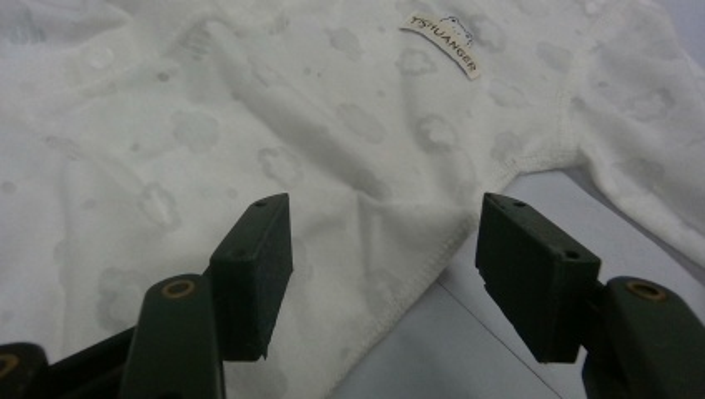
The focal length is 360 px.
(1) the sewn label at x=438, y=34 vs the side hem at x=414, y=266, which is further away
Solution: The sewn label.
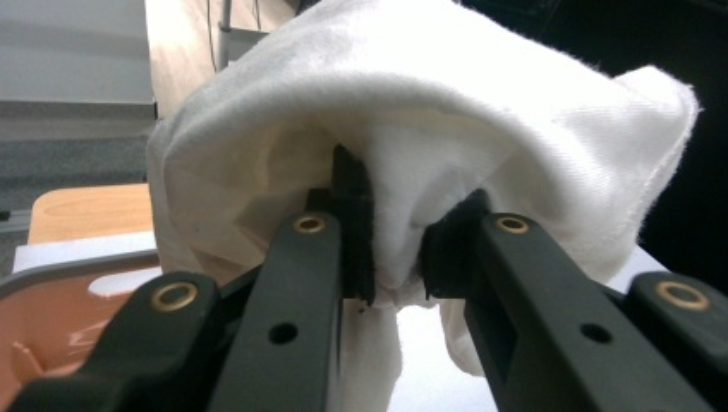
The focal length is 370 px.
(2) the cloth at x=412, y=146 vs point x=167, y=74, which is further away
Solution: Point x=167, y=74.
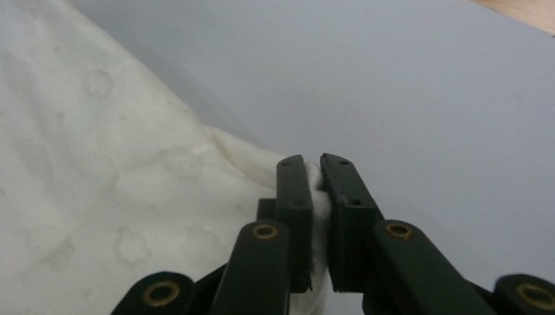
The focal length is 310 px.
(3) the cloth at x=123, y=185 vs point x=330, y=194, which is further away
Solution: The cloth at x=123, y=185.
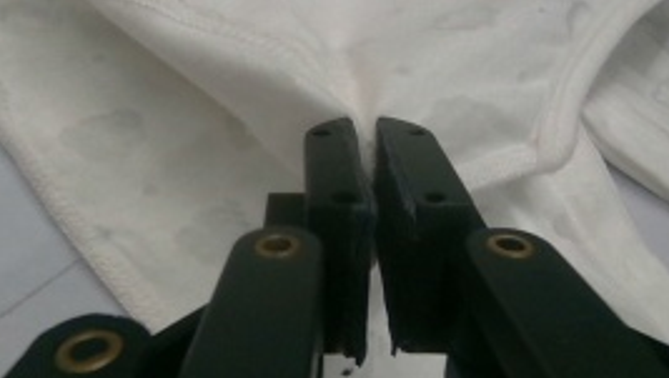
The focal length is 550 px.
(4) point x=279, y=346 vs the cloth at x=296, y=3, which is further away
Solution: The cloth at x=296, y=3.
